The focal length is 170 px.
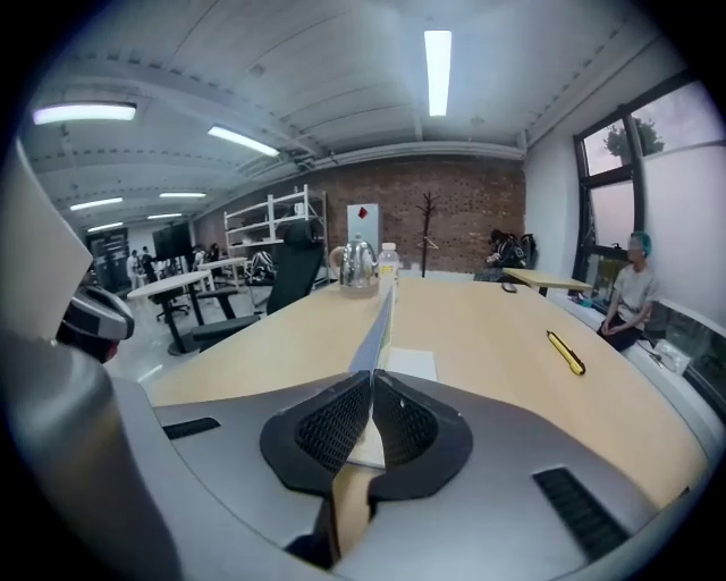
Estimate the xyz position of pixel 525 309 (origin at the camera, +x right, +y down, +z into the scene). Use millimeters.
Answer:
(543, 67, 476)

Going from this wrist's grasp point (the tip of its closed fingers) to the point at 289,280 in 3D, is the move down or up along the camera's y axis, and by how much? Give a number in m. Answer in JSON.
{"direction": "up", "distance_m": 0.102}

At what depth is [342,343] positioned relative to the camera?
35.9cm

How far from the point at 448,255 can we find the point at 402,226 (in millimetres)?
1034

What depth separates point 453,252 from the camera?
2946 millimetres

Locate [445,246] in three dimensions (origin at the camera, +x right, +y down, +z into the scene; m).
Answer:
(1.382, -0.797, 2.967)

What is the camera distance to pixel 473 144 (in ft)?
6.869

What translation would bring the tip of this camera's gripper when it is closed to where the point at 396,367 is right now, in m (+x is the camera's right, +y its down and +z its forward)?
(0.053, 0.081, 0.175)

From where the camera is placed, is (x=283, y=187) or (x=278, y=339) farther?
(x=283, y=187)

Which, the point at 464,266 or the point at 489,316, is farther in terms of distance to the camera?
the point at 464,266

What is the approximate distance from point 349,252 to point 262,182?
4.886 meters

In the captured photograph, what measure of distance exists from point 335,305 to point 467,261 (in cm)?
307.7

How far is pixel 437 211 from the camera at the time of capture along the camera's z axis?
9.382 ft

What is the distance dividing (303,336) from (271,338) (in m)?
0.078

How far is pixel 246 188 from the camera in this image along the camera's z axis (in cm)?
377.5

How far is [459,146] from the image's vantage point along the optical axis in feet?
7.220

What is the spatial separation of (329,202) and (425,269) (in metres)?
2.500

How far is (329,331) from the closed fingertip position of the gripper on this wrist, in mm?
315

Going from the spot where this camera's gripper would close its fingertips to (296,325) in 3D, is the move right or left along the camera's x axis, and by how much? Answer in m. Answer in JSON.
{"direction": "left", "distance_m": 0.191}

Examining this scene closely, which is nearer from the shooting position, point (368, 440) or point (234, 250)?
point (368, 440)

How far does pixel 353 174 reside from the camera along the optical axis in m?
3.148

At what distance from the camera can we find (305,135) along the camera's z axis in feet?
7.717

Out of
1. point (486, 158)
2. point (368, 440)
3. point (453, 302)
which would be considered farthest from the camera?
point (486, 158)

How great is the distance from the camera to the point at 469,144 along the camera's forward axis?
6.946 feet

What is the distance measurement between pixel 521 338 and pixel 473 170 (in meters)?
3.452

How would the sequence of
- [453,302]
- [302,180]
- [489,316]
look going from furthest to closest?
[302,180] → [453,302] → [489,316]

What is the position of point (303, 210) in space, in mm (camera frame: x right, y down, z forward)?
(-1328, -1586, 3115)
